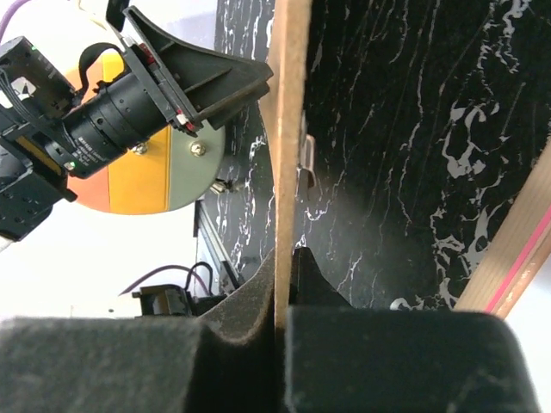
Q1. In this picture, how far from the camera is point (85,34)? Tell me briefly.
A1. Looking through the camera, point (85,34) is about 62.1 cm away.

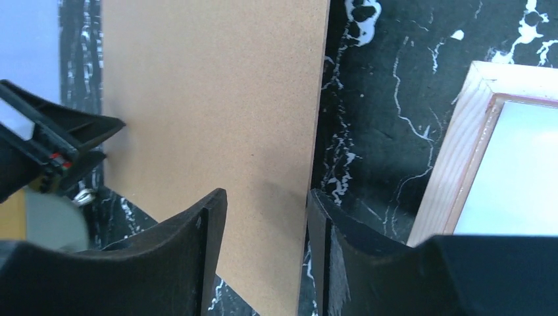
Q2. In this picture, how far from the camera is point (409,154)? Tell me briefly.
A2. Looking through the camera, point (409,154) is about 18.3 cm away.

